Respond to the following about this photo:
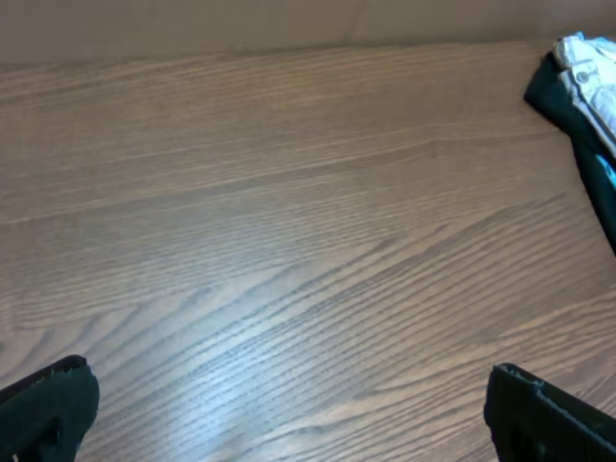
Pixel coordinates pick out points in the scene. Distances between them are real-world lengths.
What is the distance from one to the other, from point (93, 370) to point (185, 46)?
0.324m

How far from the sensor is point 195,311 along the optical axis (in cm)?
32.6

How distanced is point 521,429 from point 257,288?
0.279 metres

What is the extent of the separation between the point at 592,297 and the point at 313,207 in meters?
0.322

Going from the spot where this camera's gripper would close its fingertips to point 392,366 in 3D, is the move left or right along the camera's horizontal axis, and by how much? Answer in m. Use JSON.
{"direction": "right", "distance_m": 0.075}

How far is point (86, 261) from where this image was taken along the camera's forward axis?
1.040ft

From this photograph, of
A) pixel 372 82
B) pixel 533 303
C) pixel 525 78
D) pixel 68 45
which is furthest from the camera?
pixel 525 78

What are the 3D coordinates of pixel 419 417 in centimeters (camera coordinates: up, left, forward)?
(-15.3, -9.0, 34.2)

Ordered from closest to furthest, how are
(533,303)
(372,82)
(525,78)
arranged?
(533,303) → (372,82) → (525,78)

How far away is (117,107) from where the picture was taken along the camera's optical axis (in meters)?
0.386

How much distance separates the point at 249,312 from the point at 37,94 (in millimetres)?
277

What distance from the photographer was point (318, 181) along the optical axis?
41.8 cm

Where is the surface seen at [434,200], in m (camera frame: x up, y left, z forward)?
(0.032, -0.135, 0.453)

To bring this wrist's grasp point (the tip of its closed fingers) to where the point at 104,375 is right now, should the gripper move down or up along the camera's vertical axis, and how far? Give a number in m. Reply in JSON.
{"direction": "down", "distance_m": 0.068}

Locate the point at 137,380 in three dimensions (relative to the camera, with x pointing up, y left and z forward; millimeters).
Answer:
(-107, 122, 292)

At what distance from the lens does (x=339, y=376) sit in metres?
0.338

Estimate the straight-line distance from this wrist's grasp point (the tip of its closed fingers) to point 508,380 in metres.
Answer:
0.047

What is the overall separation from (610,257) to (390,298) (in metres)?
0.300

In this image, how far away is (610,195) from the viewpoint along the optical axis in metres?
0.527

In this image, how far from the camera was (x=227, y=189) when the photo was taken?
0.383 metres

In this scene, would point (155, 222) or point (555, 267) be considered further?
point (555, 267)

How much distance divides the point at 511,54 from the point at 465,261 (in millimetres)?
381

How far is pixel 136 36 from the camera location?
0.394m

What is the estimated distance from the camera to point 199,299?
33.0 centimetres

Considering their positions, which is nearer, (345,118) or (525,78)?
(345,118)

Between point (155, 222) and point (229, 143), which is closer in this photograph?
point (155, 222)

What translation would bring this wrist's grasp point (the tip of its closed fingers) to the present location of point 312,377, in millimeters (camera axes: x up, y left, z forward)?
(-83, -8, 235)
